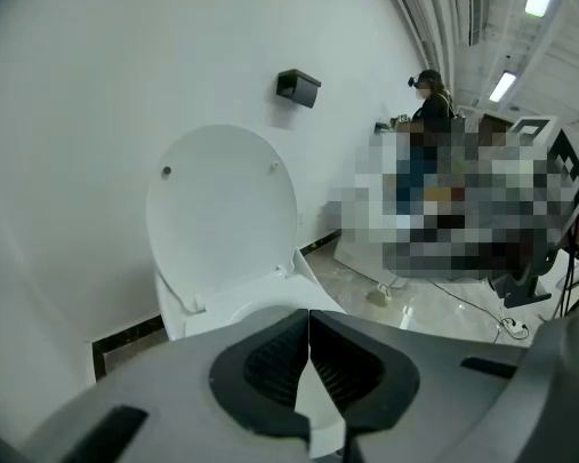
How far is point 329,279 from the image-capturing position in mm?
1148

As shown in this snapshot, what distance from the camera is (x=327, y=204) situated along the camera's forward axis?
1267 millimetres

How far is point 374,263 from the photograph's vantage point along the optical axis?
3.655ft

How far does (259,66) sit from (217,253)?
713mm

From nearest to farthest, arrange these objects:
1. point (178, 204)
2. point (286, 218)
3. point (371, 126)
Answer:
point (178, 204)
point (286, 218)
point (371, 126)

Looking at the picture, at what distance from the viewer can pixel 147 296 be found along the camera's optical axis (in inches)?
24.94

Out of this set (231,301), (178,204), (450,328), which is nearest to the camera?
(178,204)

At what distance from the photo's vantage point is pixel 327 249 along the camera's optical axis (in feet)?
4.75

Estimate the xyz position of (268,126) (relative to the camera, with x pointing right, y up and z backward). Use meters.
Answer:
(-0.096, 0.461, -0.687)

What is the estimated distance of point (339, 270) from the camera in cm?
123.0

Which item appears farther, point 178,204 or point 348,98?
point 348,98

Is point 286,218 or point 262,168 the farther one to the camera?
point 286,218

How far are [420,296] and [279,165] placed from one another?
1268 millimetres

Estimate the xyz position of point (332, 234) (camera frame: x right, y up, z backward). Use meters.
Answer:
(0.395, -0.032, -1.539)

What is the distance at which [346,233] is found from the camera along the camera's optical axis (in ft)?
3.97

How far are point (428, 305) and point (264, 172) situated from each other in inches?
50.88

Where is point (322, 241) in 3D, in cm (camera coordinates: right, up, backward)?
(28.2, -8.9, -145.2)

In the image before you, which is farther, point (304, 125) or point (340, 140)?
point (340, 140)

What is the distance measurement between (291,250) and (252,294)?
0.563 ft

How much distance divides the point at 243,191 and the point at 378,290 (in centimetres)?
95.2

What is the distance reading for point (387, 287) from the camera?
0.95 metres

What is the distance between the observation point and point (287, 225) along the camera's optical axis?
1.622 ft

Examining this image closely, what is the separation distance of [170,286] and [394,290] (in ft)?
4.09
